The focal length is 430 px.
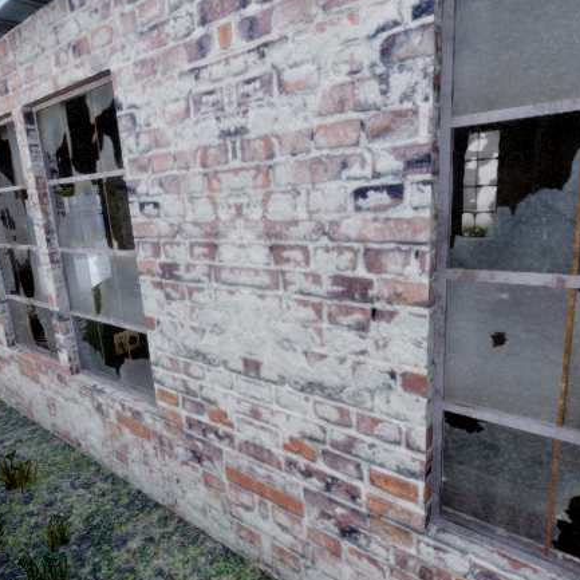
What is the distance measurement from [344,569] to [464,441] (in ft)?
8.50

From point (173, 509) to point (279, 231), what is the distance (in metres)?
3.31

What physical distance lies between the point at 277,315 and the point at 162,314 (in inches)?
50.8

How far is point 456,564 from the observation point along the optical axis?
104 inches

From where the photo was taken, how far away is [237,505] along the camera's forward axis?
373 centimetres

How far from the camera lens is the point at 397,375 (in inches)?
101

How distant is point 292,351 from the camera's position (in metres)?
2.98

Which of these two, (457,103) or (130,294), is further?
(130,294)

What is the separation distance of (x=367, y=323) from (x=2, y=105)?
484cm

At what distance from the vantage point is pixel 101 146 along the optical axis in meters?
7.76

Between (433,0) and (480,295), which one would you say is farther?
(480,295)

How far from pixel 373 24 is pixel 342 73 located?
0.25m

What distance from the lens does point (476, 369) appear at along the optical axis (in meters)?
7.30

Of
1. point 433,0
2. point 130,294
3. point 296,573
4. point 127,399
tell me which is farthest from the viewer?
point 130,294

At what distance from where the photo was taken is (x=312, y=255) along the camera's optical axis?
2.71 meters

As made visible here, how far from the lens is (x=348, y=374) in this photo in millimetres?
2759

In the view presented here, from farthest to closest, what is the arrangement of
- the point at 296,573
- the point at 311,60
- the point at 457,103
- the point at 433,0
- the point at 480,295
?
1. the point at 480,295
2. the point at 457,103
3. the point at 296,573
4. the point at 311,60
5. the point at 433,0

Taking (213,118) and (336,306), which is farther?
(213,118)

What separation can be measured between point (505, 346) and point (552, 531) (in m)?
4.54

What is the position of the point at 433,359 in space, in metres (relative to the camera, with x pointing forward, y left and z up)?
(2.54, -0.79, -0.39)

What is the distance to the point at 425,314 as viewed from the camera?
94.4 inches

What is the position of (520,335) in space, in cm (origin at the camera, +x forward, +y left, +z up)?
(864, -427, -86)

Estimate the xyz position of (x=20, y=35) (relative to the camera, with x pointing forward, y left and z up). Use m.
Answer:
(4.03, 2.72, 2.57)
